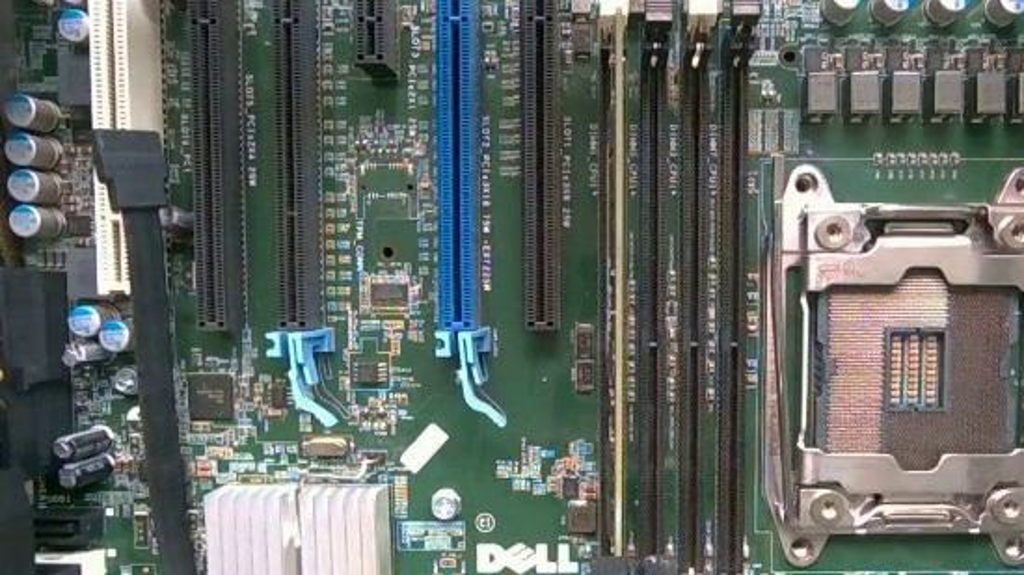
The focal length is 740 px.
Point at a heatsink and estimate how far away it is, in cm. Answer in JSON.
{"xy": [300, 555], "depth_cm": 18.4}
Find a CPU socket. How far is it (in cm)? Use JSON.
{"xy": [916, 326], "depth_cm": 18.5}
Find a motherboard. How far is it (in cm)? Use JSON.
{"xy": [592, 93], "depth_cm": 18.6}
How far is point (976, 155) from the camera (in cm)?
18.6
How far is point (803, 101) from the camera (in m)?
0.184
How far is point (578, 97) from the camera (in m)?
0.186
